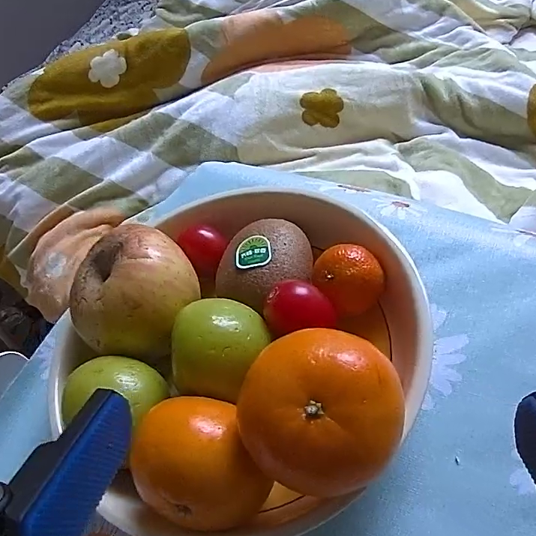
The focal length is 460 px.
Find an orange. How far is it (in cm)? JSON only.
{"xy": [319, 398], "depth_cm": 13.7}
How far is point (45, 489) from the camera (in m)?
0.068
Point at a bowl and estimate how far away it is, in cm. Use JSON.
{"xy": [399, 327], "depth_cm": 21.2}
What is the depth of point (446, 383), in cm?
20.9
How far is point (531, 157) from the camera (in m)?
0.548
